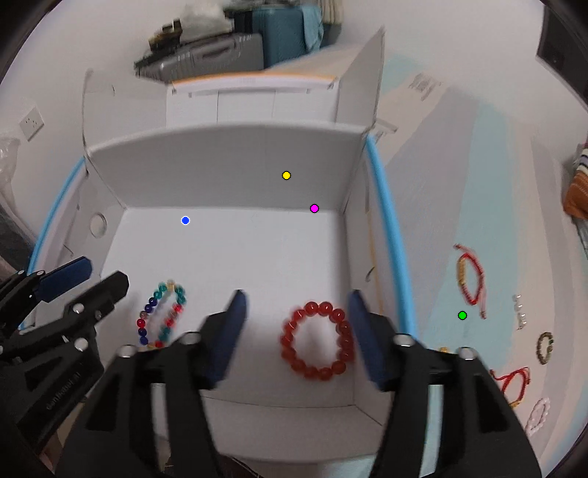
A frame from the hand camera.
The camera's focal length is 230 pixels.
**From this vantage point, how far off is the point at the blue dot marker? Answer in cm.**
Around 26 cm

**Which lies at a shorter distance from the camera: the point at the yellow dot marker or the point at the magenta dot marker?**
The point at the yellow dot marker

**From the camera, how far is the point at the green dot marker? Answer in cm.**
Around 21 cm

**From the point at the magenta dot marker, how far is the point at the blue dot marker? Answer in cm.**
Around 16 cm

